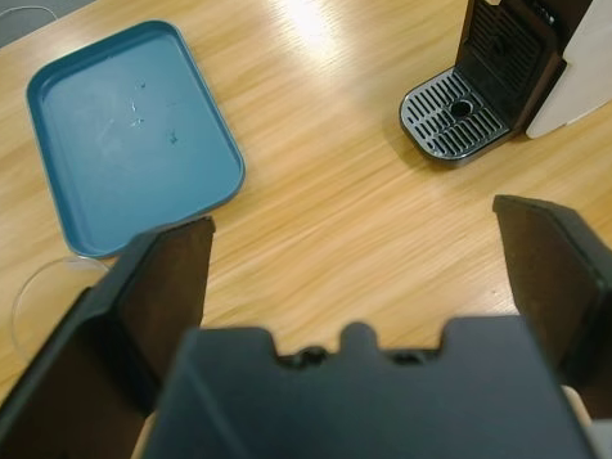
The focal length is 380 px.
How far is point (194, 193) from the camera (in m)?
0.350
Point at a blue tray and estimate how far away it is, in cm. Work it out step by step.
Position in the image: (139, 151)
Edge pixels: (48, 173), (211, 98)
Size in the image = sqrt((211 - 48)^2 + (173 - 98)^2) = 179 px
Real size ≈ 16.9 cm
Depth = focal length * real size / size in the image = 380 * 16.9 / 179 = 35.9 cm
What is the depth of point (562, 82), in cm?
27.5
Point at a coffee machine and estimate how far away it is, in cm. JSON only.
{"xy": [588, 1], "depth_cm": 21.1}
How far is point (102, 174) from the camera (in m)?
0.362
